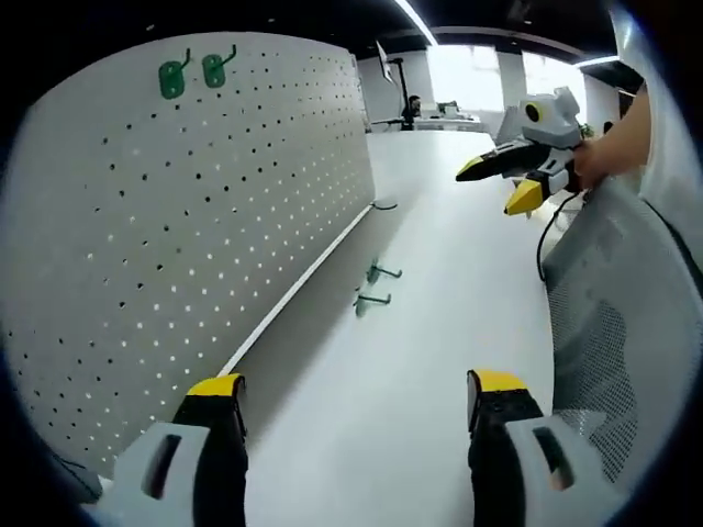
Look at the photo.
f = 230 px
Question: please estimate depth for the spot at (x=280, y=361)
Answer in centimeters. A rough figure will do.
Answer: around 25 cm

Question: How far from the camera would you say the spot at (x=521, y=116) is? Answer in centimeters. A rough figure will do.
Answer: around 76 cm

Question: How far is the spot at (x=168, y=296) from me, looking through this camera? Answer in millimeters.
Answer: around 166 mm

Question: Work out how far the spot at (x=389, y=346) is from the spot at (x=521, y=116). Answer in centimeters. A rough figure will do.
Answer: around 129 cm

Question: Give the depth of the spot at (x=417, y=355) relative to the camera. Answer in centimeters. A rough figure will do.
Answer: around 22 cm

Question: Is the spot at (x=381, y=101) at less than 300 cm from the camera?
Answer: no

